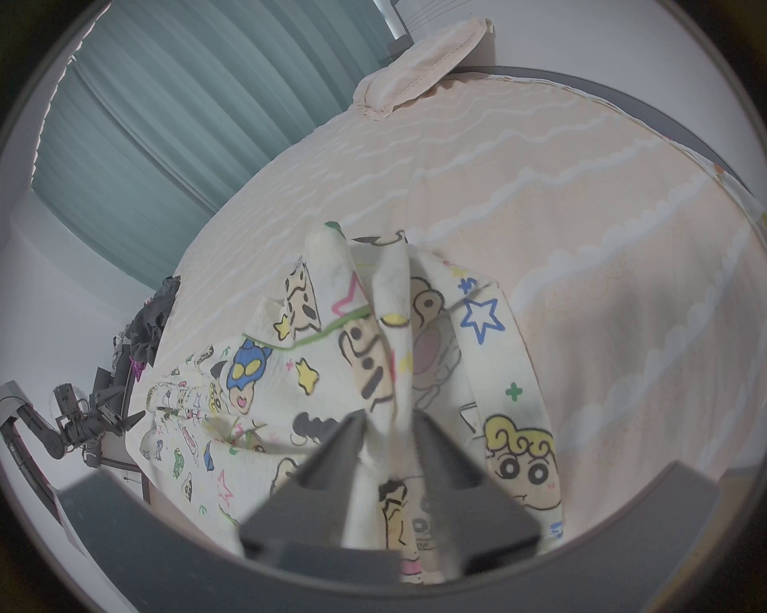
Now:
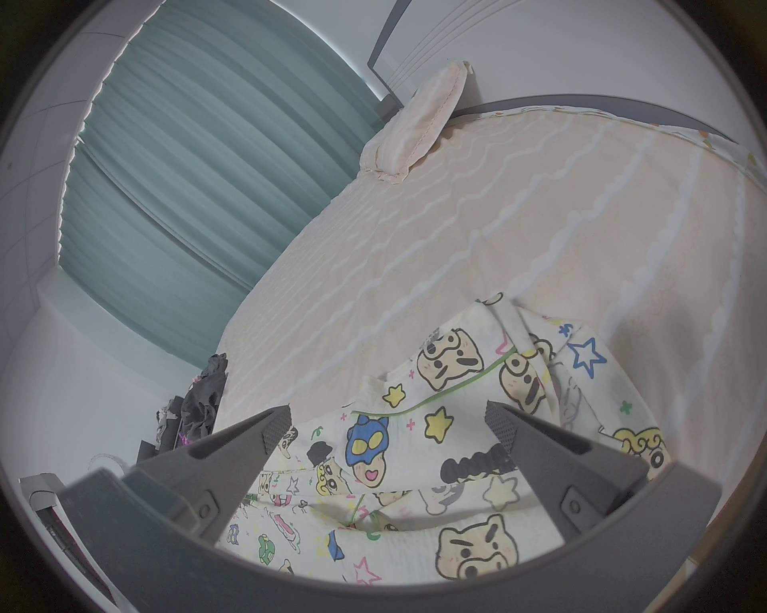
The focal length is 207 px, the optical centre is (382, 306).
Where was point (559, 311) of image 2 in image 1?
[471, 263]
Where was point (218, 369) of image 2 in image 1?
[170, 291]
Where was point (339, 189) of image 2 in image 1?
[326, 119]
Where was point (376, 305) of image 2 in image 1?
[307, 233]
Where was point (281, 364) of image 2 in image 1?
[218, 286]
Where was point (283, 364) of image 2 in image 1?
[220, 286]
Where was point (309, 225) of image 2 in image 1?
[286, 151]
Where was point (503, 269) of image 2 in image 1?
[430, 211]
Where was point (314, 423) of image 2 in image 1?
[226, 342]
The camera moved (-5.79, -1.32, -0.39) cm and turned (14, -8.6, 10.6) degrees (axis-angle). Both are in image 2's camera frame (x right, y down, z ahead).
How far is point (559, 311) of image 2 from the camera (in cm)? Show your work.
Same point in image 1: (471, 263)
Lens distortion: too large to triangulate
Depth by eye ≈ 12.4 cm
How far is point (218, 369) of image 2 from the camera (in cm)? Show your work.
Same point in image 1: (170, 291)
Lens distortion: too large to triangulate
Depth by eye ≈ 72.6 cm
